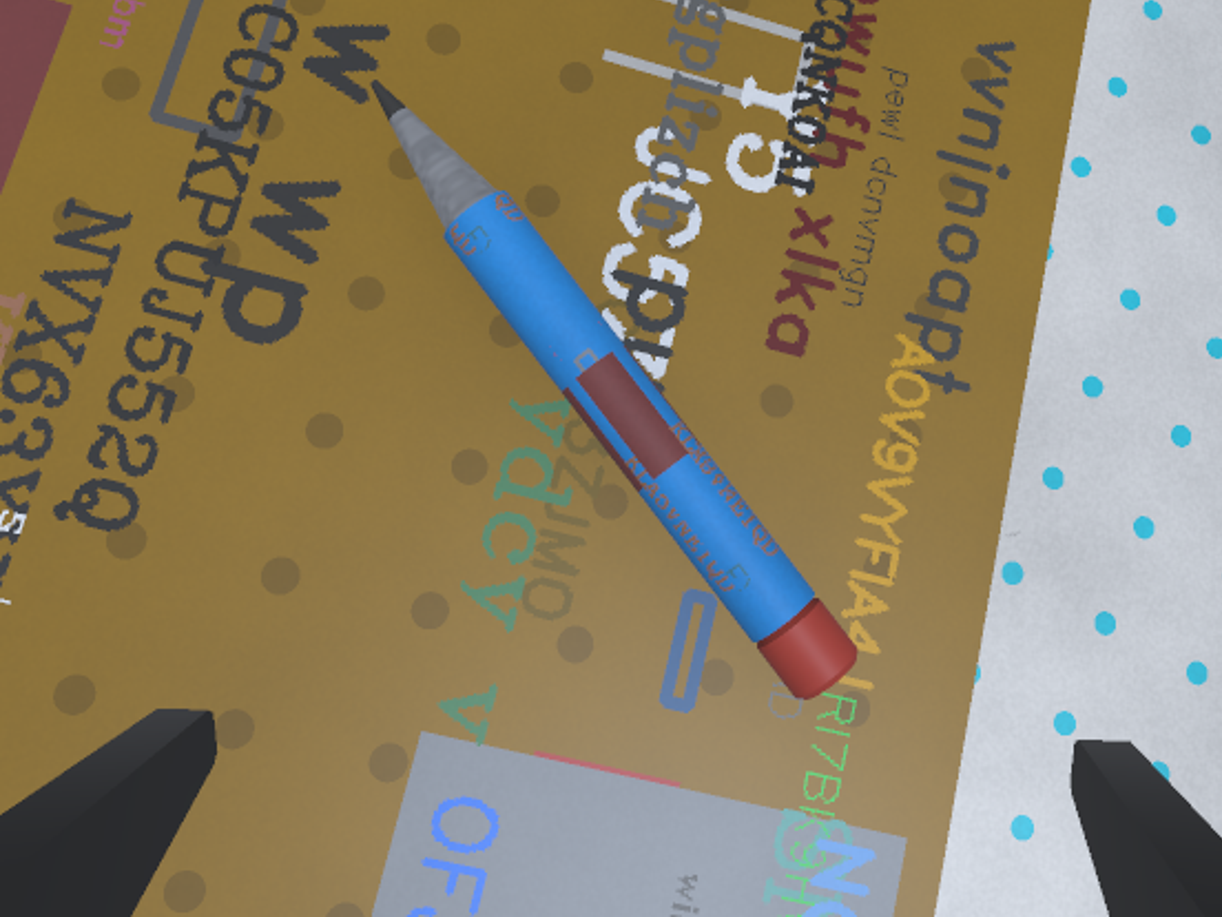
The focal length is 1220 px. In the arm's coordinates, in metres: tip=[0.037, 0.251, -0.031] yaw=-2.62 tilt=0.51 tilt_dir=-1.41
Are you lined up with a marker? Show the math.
Marker: at (627, 415)
Spot straight below the gripper: (611, 723)
Error right in the picture ~ 0.000 m
Error up in the picture ~ 0.042 m
Picture right, in the arm's axes = (cos(yaw), sin(yaw)) = (cos(-2.62), sin(-2.62)) = (-0.867, -0.498)
Picture up, in the arm's axes = (-sin(yaw), cos(yaw)) = (0.498, -0.867)
Move = error right * picture right + error up * picture up = 0.000 * (-0.867, -0.498) + 0.042 * (0.498, -0.867) = (0.021, -0.036) m
Target = tip + move = (0.037, 0.251) + (0.021, -0.036) = (0.058, 0.215) m
Length of the move = sqrt(0.021**2 + (-0.036)**2) = 0.042 m
Lined up (within 0.02 m)? 0.042 >= 0.02, so no
